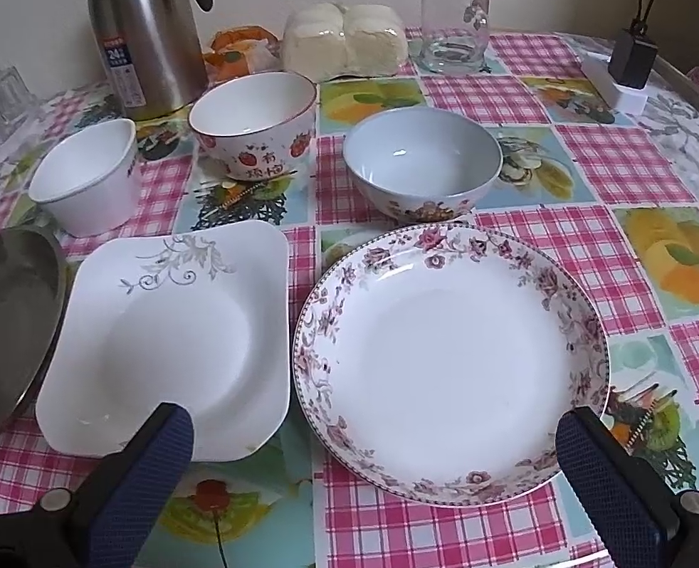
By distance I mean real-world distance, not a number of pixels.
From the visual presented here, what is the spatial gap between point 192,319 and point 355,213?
15.0cm

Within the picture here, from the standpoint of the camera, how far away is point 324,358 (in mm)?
251

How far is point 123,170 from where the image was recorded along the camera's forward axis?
328 millimetres

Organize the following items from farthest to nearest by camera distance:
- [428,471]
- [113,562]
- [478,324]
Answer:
[478,324] > [428,471] > [113,562]

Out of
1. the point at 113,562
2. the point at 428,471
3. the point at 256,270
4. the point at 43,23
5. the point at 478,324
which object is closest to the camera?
the point at 113,562

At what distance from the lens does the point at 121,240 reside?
0.306 meters

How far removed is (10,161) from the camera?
1.587 feet

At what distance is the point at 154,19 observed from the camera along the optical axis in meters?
0.400

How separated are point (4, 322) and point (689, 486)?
53.6 centimetres

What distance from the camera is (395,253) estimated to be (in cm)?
29.0

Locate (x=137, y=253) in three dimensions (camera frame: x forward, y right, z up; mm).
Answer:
(305, -162, 23)

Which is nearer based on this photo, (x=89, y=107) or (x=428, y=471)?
(x=428, y=471)

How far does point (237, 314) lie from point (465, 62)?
0.410 meters

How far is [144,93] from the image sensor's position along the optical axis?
45.8cm

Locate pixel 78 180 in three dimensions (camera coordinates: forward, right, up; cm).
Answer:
(38.0, -28.0, 10.5)

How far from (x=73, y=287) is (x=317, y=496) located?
0.229m

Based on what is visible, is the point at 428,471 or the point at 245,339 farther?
the point at 245,339

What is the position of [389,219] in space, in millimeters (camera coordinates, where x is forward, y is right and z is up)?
(341, 31, 51)

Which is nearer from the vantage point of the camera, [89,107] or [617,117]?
[617,117]

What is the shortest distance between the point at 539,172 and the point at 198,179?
0.318 metres

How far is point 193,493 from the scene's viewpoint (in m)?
0.216

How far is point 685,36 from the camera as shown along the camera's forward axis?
59.7 cm

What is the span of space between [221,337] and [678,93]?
26.97 inches
